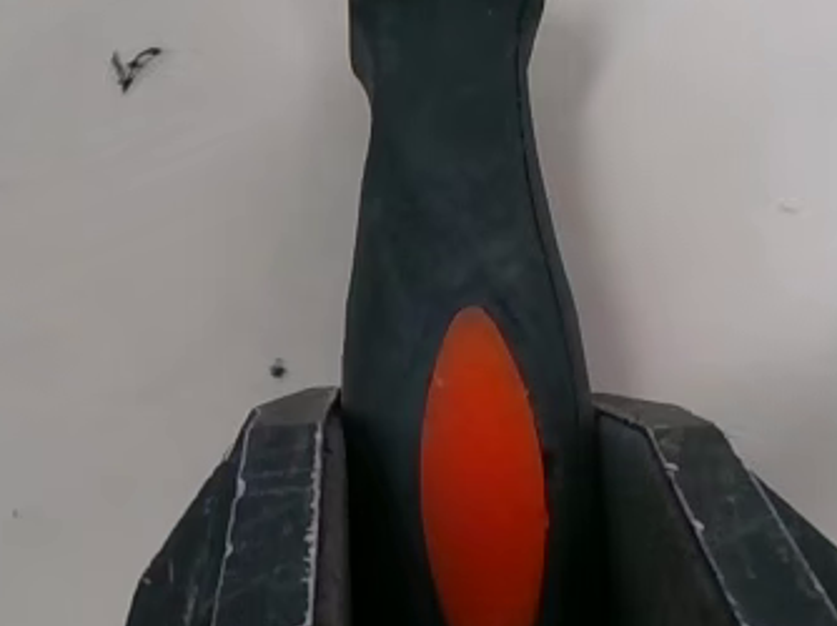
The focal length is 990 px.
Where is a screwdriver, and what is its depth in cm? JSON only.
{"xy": [467, 399], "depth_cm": 8.8}
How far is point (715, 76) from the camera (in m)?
0.111
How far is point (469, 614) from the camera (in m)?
0.081
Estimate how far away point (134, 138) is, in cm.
11.2
